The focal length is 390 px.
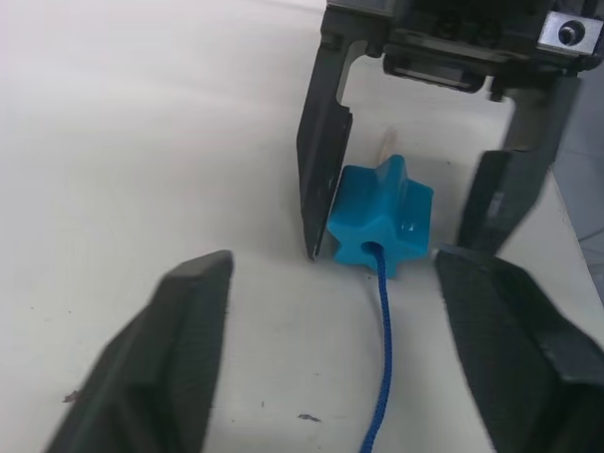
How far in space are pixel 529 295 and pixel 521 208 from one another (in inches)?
2.35

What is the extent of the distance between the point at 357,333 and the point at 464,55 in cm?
9.2

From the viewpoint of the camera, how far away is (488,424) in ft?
0.24

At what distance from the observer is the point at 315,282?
13.7 centimetres

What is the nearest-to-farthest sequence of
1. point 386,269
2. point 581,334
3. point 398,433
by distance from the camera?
point 581,334
point 398,433
point 386,269

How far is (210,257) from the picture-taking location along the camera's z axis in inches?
3.70

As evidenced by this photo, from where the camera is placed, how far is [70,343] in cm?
11.6

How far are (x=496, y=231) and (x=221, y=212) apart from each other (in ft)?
0.31

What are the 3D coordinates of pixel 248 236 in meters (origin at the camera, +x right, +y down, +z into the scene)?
(-0.020, 0.004, 0.145)

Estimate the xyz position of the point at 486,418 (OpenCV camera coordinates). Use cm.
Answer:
(3.5, 3.6, 7.5)

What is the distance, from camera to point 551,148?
4.62 inches

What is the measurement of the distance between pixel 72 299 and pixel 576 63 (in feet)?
0.54

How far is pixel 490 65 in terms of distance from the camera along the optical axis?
122 millimetres

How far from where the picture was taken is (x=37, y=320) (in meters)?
0.12

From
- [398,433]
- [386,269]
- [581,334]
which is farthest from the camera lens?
[386,269]

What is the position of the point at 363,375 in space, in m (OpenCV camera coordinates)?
(0.018, 0.045, 0.119)

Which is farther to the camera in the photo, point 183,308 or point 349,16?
point 349,16

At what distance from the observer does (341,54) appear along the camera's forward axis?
0.12 m

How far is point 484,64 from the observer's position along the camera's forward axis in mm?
122

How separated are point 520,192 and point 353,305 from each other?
6.3 cm

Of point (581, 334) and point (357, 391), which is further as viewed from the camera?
point (357, 391)

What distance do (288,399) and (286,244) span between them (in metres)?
0.05
